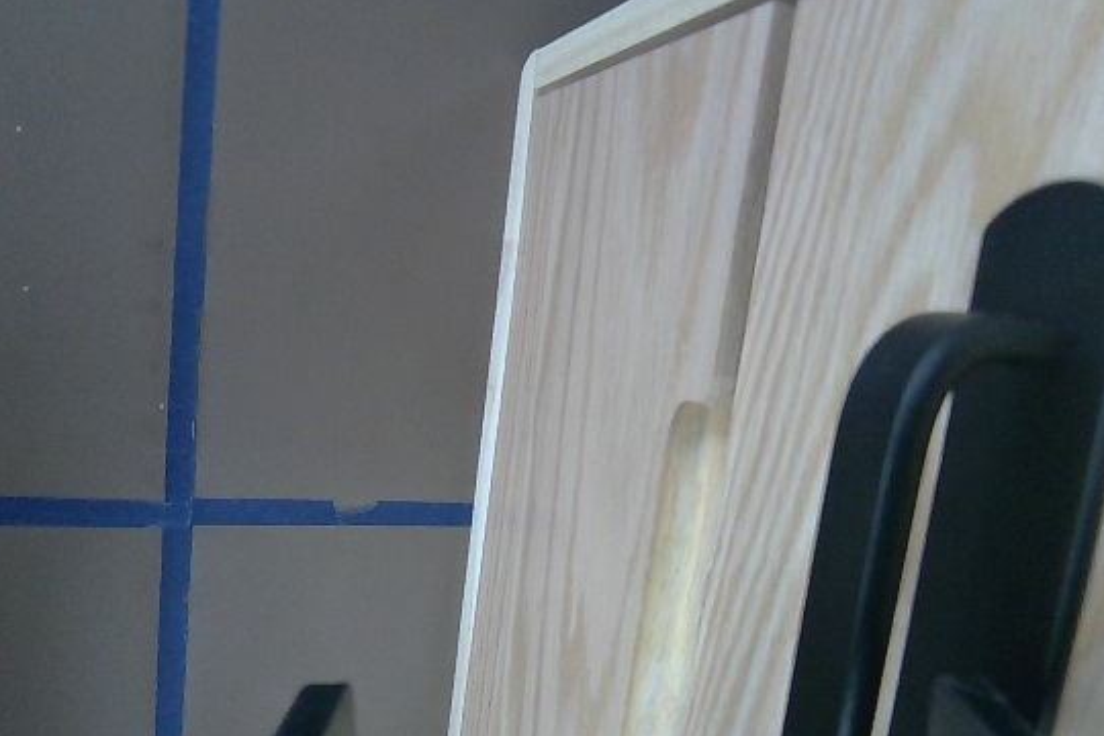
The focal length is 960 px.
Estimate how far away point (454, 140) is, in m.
0.35
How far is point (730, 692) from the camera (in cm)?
21.6
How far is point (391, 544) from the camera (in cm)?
37.3
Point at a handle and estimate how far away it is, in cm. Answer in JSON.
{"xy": [1037, 377], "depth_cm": 14.6}
